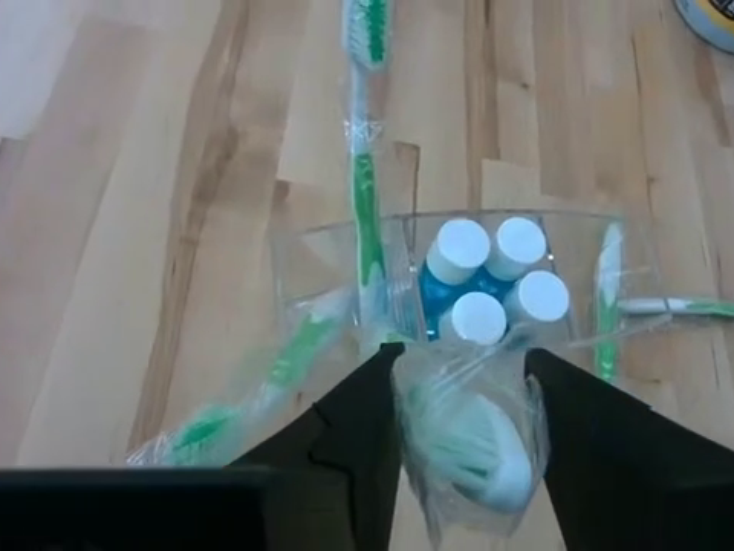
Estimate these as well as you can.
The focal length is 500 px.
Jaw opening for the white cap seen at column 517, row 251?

Roughly 19 millimetres.

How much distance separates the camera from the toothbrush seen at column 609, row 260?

Roughly 333 millimetres.

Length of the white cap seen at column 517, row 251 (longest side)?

Roughly 29 millimetres.

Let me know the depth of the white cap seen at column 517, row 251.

Roughly 208 millimetres.

